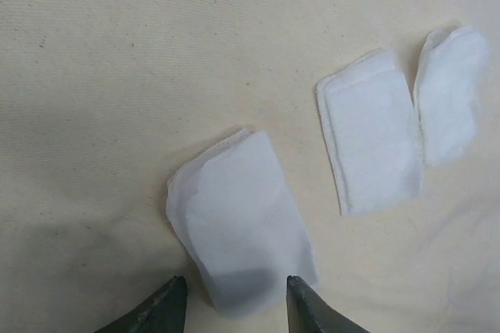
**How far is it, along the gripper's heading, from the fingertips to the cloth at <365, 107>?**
3.0 inches in the pointing direction.

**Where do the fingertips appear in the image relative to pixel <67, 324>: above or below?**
In the image, the fingertips are above pixel <67, 324>.

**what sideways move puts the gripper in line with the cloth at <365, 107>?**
Best guess: 2.3 inches right.

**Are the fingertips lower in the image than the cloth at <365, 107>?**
Yes.

